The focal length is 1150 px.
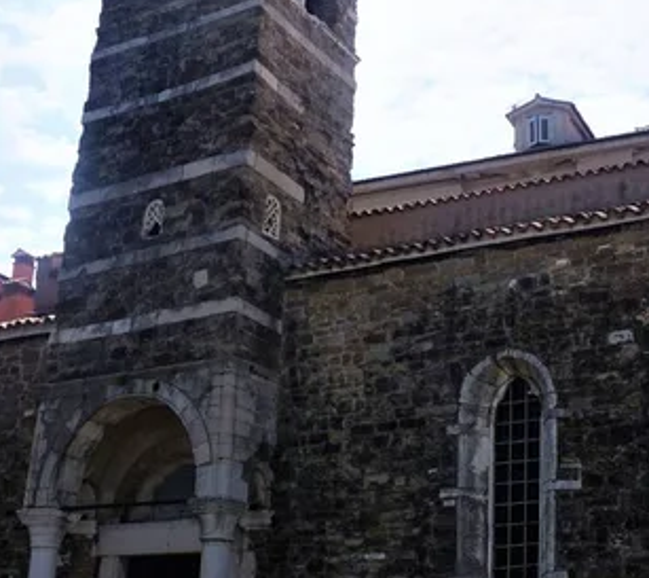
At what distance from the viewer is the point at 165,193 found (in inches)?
647

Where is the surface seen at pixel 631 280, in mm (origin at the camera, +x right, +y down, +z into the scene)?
(3491, -97, 13005)

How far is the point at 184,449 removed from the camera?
1694cm

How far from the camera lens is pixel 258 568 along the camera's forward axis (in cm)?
1452

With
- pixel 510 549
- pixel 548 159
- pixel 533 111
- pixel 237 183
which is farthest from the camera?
pixel 533 111

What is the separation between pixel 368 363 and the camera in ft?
48.4

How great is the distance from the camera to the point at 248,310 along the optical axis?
1523 cm

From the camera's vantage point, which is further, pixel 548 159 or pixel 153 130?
pixel 548 159

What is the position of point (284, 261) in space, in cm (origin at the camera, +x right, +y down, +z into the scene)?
(-56, -38, 1613)

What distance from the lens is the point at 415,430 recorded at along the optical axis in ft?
45.9

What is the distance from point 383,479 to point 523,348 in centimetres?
235

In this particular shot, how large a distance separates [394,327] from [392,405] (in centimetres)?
104

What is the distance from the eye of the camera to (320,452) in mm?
14686

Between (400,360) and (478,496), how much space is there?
6.85 feet

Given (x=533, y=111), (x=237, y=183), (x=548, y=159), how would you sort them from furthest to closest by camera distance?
(x=533, y=111)
(x=548, y=159)
(x=237, y=183)

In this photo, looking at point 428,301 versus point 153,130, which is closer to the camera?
point 428,301

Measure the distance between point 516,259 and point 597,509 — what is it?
3228mm

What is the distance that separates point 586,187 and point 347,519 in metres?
6.92

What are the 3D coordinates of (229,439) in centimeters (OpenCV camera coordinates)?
(-119, 188, 1447)

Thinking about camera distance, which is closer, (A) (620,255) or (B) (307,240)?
(A) (620,255)

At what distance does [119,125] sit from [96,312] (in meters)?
2.96

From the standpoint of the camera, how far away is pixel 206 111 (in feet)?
54.6

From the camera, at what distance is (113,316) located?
1620 cm
